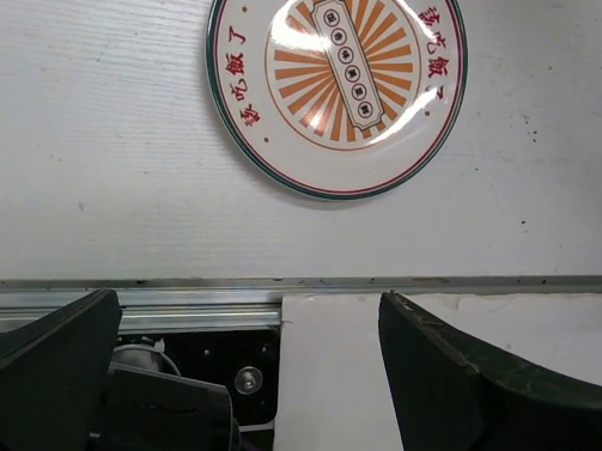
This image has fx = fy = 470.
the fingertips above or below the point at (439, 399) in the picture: Above
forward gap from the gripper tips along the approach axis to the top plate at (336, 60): 21 centimeters
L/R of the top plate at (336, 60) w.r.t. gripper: Right
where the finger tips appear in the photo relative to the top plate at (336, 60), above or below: Below
